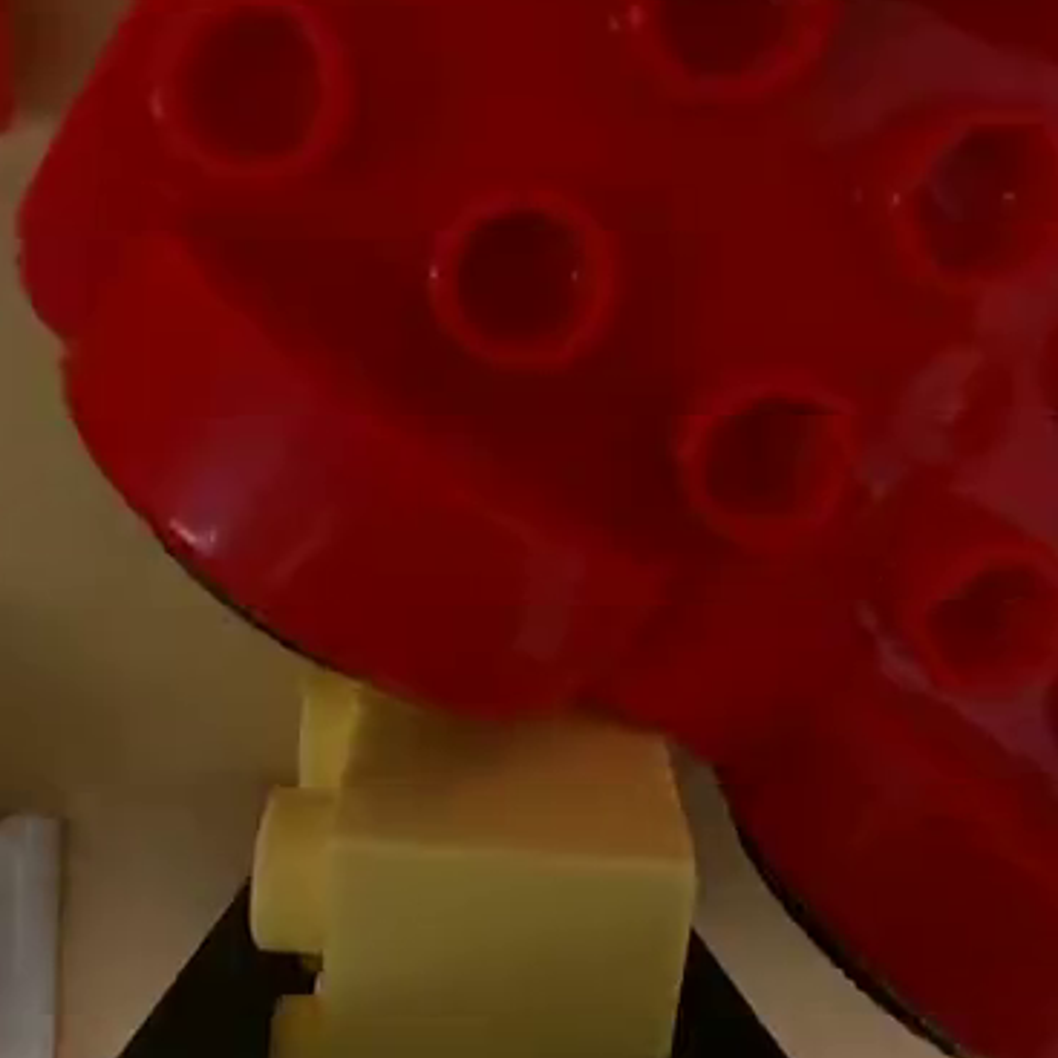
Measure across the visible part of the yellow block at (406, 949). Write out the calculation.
Real span ≈ 2.4 cm
Edge pixels: (256, 925), (680, 993)
Span in the image = sqrt((680 - 256)^2 + (993 - 925)^2) = 429 px
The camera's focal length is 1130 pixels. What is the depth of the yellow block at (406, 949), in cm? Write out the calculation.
Depth = focal length * real span / span in the image = 1130 * 2.4 / 429 = 6.3 cm
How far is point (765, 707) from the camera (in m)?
0.06
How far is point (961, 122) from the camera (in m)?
0.05
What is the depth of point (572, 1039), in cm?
6.1
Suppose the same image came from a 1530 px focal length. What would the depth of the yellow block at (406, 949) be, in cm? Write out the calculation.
Depth = focal length * real span / span in the image = 1530 * 2.4 / 429 = 8.6 cm
